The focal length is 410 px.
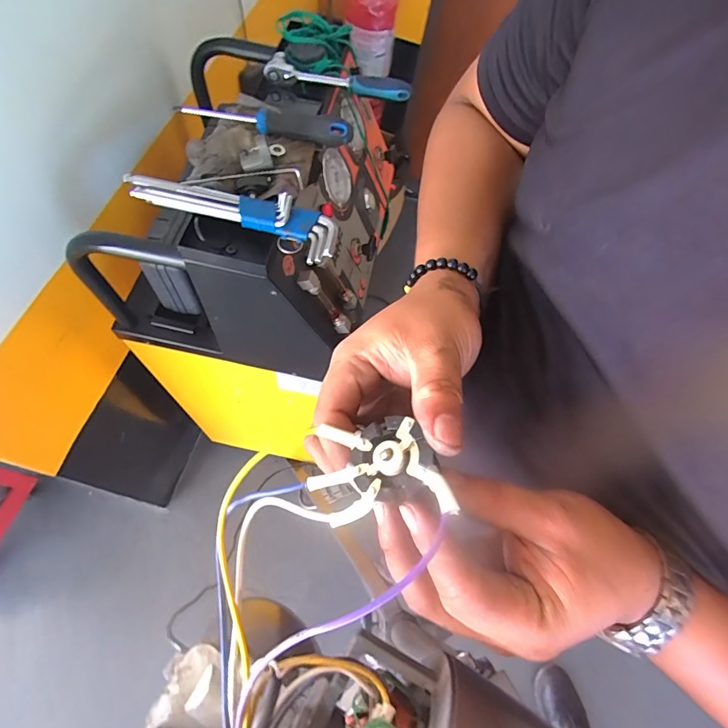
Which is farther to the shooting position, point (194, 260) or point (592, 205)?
point (194, 260)

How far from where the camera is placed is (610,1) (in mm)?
198

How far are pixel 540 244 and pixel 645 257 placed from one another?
0.055 m

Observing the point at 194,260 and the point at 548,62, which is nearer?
the point at 548,62

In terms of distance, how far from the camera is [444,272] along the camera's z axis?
257 millimetres

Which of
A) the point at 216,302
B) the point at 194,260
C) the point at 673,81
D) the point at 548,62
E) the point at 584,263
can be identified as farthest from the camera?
the point at 216,302

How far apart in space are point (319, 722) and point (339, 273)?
482 mm

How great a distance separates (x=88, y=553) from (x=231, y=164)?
45.50 inches

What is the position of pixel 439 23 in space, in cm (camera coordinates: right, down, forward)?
(22.8, -103.1, 125.1)

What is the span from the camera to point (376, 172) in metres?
0.691

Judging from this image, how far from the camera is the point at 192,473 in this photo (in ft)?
4.057

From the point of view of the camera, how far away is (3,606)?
103.8cm

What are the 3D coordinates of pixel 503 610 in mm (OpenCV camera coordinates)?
(57, 101, 169)

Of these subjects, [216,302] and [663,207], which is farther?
[216,302]

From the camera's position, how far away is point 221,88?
88.5 centimetres

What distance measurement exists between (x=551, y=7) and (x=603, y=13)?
6.8cm

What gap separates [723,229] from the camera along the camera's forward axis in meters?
0.163

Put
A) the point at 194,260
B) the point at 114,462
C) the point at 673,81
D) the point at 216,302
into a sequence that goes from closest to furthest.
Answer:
the point at 673,81 < the point at 194,260 < the point at 216,302 < the point at 114,462

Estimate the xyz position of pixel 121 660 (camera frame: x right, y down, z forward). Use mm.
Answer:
(-621, 761, 1058)

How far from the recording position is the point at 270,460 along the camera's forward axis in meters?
1.274

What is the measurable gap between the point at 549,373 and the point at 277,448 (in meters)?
1.081

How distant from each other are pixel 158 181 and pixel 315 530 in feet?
3.436

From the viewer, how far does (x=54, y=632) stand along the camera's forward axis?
104.5cm
